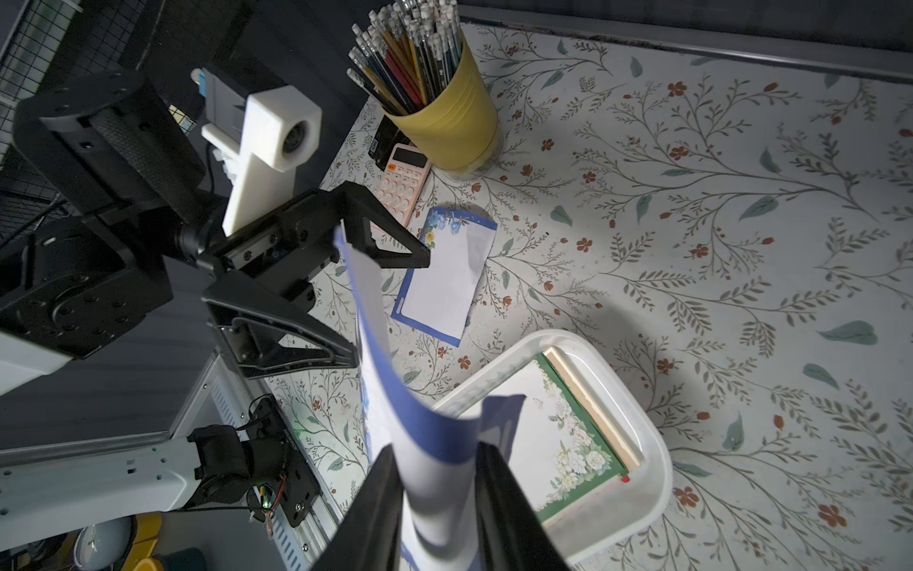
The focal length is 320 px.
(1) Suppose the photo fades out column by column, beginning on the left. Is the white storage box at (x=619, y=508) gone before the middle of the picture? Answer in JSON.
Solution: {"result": "no"}
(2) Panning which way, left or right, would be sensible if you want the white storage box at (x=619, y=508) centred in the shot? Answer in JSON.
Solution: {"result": "right"}
